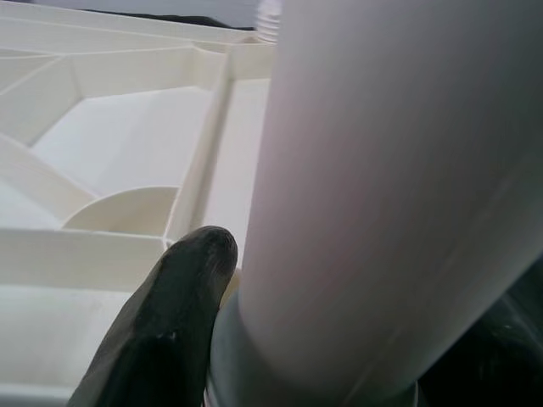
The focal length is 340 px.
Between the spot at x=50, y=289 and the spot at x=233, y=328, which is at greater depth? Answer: It would be the spot at x=50, y=289.
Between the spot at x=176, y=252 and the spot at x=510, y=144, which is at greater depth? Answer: It would be the spot at x=176, y=252.
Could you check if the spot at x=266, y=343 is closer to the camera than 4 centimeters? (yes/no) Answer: No
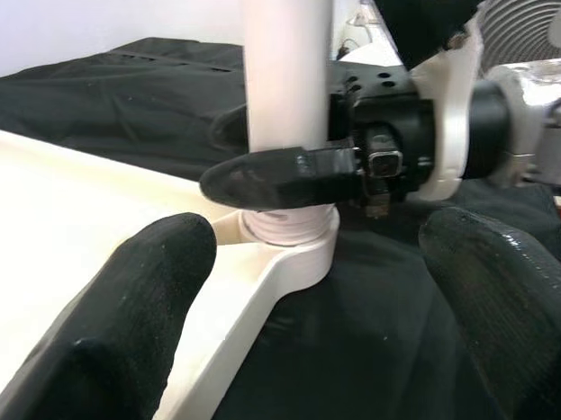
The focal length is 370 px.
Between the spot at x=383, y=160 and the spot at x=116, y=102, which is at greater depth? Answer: It would be the spot at x=116, y=102.
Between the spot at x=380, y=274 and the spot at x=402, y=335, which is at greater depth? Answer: It would be the spot at x=380, y=274.
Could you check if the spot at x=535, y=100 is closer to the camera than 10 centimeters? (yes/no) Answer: No
